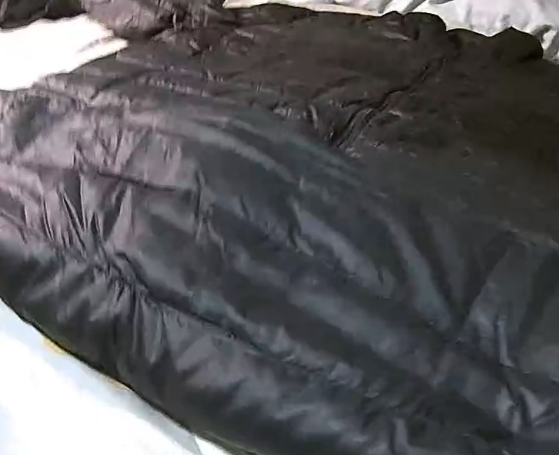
1. Give me the depth of point (x=296, y=11). Measure in centimeters.
57.1
2. what depth is point (x=420, y=109) at
Measure in centimeters.
33.7
3. Can you estimate how far point (x=444, y=344) is from point (x=338, y=70), in centimeters?
31.2
